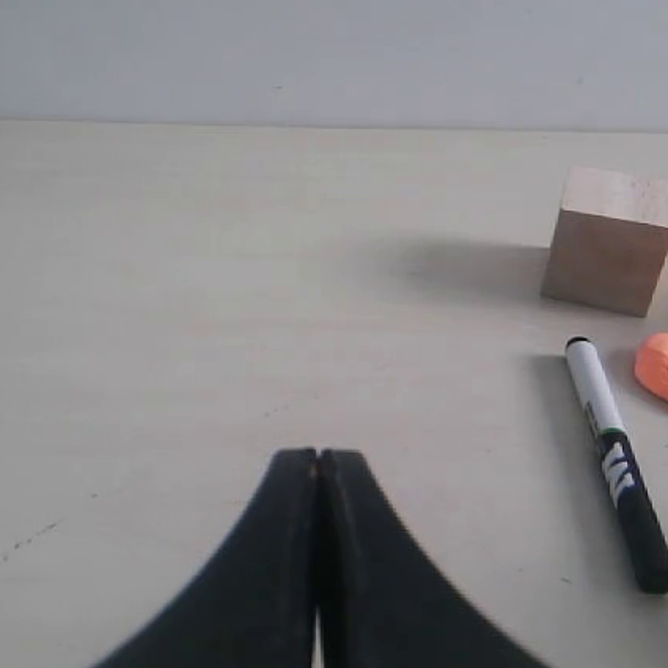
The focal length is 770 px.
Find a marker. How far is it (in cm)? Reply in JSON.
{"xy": [657, 576], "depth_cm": 29.8}
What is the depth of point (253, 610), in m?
0.073
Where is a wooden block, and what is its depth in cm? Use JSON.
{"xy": [615, 227], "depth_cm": 42.8}
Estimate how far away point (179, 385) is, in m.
0.394
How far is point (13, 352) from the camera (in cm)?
41.2
